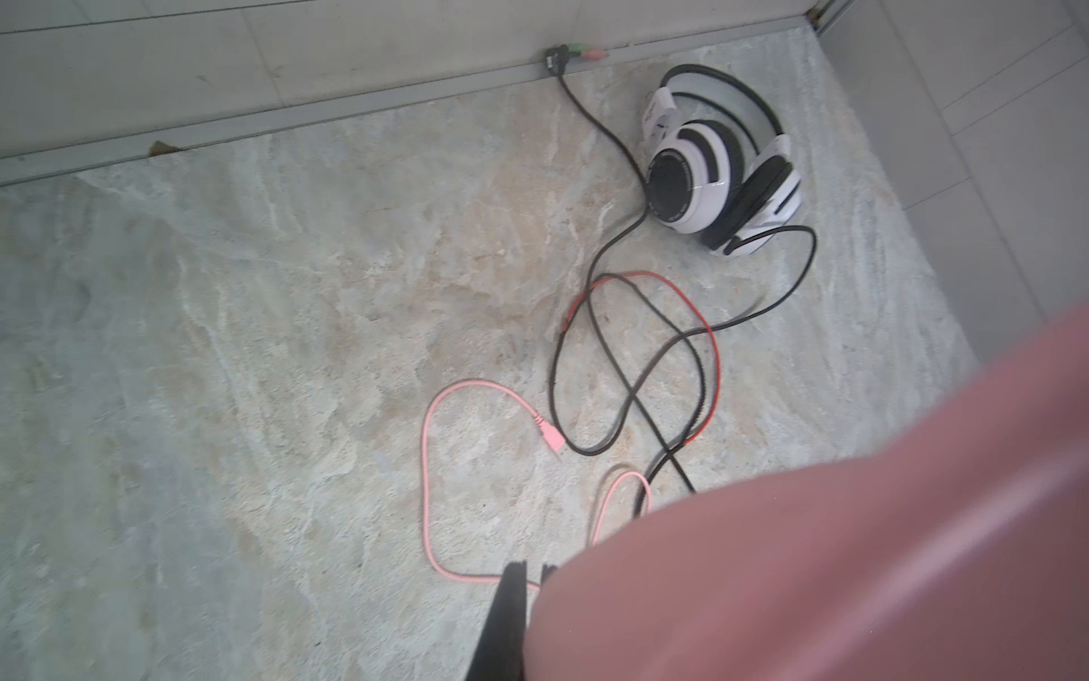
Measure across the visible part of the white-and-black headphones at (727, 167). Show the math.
Real span ~ 19.0 cm
Edge pixels: (643, 118), (798, 208)
Span in the image = sqrt((798 - 643)**2 + (208 - 118)**2) = 179 px
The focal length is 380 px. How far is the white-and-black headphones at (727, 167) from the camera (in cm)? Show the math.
Depth = focal length * real span / span in the image = 380 * 19.0 / 179 = 40.3 cm
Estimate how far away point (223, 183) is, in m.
0.34
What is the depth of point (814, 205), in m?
0.51
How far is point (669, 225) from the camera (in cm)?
41.2
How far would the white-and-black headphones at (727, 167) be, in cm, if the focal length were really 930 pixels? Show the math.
Depth = focal length * real span / span in the image = 930 * 19.0 / 179 = 98.7 cm
